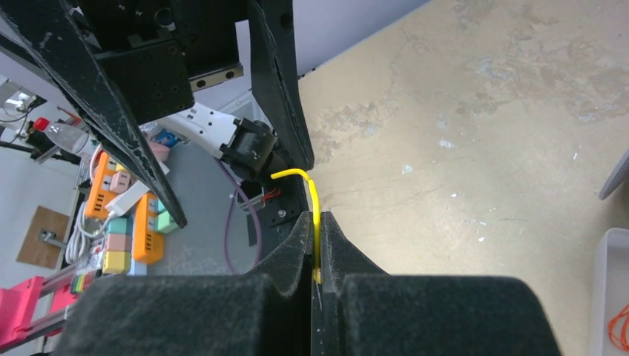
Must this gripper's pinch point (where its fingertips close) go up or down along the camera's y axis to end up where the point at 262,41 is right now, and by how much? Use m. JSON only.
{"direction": "up", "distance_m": 0.090}

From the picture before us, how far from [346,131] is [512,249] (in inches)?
13.13

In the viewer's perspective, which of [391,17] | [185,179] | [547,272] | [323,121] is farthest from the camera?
[185,179]

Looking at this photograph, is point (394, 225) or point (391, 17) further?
point (391, 17)

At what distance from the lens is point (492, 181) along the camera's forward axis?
0.437m

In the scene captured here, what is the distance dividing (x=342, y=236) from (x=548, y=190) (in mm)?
403

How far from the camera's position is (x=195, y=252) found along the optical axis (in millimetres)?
644

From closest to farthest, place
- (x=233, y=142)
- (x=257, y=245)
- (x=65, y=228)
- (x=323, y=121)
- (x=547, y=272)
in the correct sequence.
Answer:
(x=547, y=272) < (x=233, y=142) < (x=257, y=245) < (x=323, y=121) < (x=65, y=228)

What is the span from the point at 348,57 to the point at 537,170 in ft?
1.421

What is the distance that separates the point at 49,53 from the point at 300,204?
1.500 ft

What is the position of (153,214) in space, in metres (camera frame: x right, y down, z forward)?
(-0.371, 0.069, 0.710)

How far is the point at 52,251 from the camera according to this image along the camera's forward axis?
89.14 inches

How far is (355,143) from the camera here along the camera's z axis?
22.77 inches

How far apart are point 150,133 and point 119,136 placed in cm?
76.1

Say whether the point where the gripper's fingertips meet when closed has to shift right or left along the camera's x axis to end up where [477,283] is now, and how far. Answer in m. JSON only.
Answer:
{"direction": "right", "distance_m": 0.018}

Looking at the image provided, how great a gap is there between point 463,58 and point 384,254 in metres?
0.359

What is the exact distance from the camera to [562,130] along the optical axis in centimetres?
42.1

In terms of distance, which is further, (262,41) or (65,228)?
(65,228)

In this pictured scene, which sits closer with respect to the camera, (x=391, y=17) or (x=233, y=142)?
(x=233, y=142)

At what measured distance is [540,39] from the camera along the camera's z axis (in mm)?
491

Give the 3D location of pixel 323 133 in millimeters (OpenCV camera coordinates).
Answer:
(6, -96, 626)

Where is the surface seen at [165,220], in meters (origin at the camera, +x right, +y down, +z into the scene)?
(-0.334, 0.080, 0.691)

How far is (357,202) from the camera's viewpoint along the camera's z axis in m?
0.524

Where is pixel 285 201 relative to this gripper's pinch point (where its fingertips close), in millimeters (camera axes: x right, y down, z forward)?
(-62, 17, 435)

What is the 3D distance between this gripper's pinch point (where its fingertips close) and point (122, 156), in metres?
0.114

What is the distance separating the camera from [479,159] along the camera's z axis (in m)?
0.459

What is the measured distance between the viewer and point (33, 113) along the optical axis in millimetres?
1238
